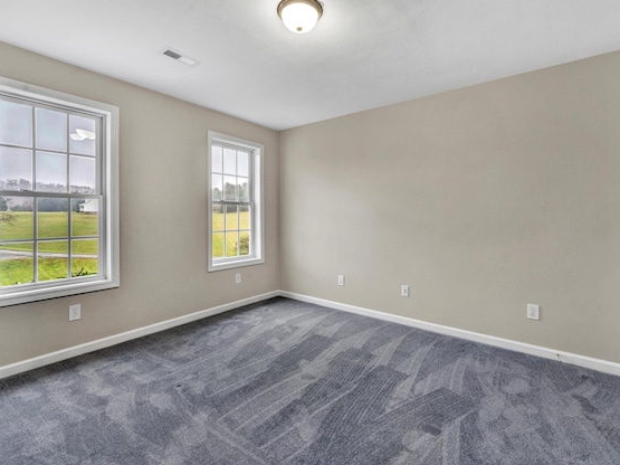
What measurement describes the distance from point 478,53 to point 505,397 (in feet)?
8.59

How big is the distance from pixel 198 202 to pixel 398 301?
8.71 ft

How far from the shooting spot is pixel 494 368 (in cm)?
255

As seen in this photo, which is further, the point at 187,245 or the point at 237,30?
the point at 187,245

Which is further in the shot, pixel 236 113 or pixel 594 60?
pixel 236 113

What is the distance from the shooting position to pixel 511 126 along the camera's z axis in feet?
9.48

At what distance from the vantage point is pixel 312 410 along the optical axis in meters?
1.98

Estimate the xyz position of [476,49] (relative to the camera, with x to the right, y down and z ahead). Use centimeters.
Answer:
(132, -145, 246)

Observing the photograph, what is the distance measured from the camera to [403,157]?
11.7 ft

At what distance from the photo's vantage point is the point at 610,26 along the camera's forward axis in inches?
84.7

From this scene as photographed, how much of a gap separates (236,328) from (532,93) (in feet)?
12.1

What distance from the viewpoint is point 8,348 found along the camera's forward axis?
238 centimetres

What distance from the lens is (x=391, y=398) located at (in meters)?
2.13

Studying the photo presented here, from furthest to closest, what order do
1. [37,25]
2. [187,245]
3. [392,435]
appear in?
[187,245] → [37,25] → [392,435]

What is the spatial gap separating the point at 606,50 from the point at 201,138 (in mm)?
3871

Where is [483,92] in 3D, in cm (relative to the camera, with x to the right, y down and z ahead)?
(169, -137, 303)

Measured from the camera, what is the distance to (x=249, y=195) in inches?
178

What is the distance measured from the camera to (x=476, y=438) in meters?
1.74

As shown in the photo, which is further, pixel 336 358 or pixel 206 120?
pixel 206 120

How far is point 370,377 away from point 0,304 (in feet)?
9.48

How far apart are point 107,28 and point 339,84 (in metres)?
1.95

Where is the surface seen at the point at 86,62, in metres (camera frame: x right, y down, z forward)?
(-1.92, -1.47, 2.65)

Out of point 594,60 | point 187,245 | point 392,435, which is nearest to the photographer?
point 392,435
